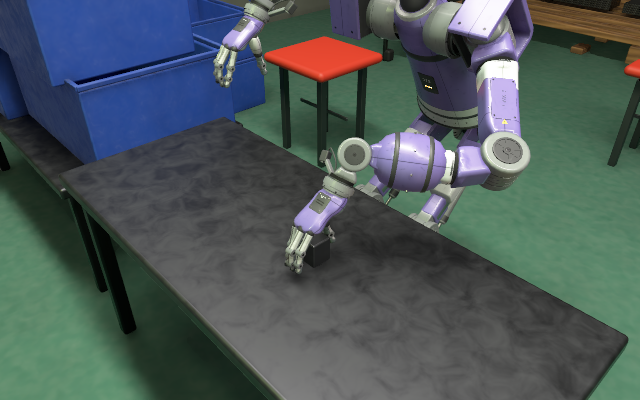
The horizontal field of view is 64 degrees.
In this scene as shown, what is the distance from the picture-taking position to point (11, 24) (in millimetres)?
1569

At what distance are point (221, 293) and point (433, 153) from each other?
1.623ft

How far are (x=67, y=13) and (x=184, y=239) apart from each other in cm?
78.1

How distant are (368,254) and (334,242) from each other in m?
0.08

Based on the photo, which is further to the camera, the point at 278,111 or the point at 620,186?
the point at 278,111

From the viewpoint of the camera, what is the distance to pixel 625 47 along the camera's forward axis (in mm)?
4275

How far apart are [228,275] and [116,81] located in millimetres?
804

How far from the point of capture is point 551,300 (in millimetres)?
1006

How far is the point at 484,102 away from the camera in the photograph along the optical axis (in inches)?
41.63

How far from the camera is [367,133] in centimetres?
298.1

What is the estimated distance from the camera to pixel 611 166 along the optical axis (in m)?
2.66

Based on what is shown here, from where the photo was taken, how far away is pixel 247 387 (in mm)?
1566

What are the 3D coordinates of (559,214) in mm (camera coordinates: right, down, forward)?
(1072, 65, 2308)

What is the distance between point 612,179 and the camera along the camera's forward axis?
2553mm

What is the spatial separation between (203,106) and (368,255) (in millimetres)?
948

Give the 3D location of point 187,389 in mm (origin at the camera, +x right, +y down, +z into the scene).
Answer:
(-401, 574, 1561)

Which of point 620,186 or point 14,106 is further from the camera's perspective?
point 620,186

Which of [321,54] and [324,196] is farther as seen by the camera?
[321,54]

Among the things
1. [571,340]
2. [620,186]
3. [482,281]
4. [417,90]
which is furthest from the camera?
[620,186]

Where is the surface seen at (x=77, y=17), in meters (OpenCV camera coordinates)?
(-0.690, -0.519, 1.467)

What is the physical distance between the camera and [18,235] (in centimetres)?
219.5

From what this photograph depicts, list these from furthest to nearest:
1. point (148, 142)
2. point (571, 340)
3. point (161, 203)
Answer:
point (148, 142) > point (161, 203) > point (571, 340)

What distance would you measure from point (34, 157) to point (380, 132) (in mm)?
1822
